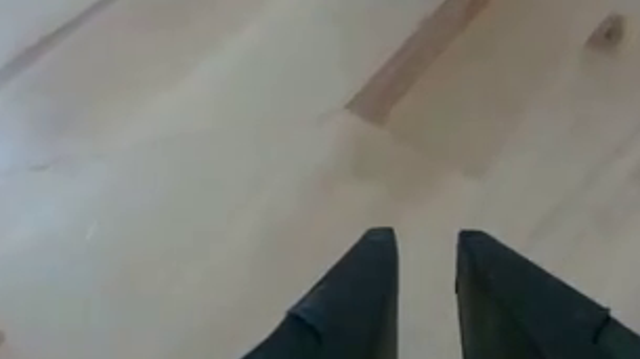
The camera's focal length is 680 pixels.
### how far apart the point at [5, 17] and the point at [70, 305]
Use centimetres. Digits only.
11.0

### Find the distance between the point at [527, 324] and the point at [257, 51]. Use centimetres. Digits only.
14.8

### Which is the more distant of the point at [527, 324] and the point at [294, 255]?
point at [294, 255]

### Work out how far the point at [307, 70] is from the camera's viewpoint. Use centimetres. Digits only.
19.8

### Q: distance between the point at [357, 353] and the point at [307, 70]? Use centimetres. Digits only.
13.9

### The point at [357, 353] is how far from the camera? Use centimetres. Digits only.
6.7

